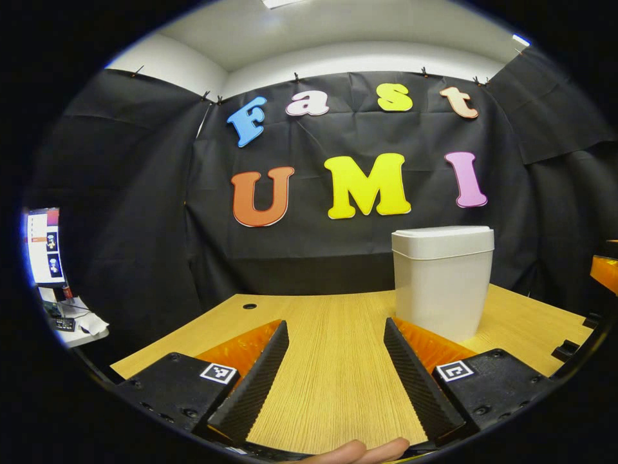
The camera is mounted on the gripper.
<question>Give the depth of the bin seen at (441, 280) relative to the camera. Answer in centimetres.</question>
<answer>26.9</answer>
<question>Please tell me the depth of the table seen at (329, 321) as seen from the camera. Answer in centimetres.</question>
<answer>51.4</answer>
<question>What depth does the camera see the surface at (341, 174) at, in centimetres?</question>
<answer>80.8</answer>
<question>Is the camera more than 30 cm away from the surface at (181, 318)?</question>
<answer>yes</answer>
